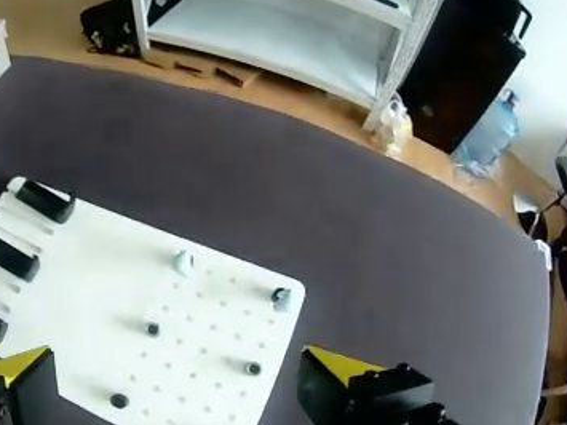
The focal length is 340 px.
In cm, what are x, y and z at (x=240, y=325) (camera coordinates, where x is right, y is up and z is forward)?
(-3.1, -8.6, 24.7)

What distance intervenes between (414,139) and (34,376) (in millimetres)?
1685

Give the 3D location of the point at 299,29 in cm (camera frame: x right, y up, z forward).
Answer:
(13.6, 92.3, 155.2)

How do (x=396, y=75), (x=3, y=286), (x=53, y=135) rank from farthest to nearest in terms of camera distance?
(x=396, y=75)
(x=53, y=135)
(x=3, y=286)

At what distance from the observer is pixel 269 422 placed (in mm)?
222

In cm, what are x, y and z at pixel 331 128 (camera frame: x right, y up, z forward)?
(21.8, 35.7, 142.7)

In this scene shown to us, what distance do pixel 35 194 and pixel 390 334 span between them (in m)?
0.334

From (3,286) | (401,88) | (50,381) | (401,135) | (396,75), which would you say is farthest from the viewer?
(401,88)

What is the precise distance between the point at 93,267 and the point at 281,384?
7.01 inches

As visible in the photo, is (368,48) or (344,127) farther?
(368,48)

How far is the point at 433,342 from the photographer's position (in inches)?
11.33

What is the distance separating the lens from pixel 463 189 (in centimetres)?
148.0

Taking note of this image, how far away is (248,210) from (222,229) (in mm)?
30

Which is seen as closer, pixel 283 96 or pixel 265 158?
pixel 265 158

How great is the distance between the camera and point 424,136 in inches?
61.42

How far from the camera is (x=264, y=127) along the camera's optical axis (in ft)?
1.179

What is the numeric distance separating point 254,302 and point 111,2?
1.896m

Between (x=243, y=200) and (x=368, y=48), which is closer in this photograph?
(x=243, y=200)

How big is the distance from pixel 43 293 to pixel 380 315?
0.950ft

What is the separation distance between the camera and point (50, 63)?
35.3 centimetres

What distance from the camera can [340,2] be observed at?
1054mm

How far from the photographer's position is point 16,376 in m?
0.057

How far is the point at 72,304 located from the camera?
218mm
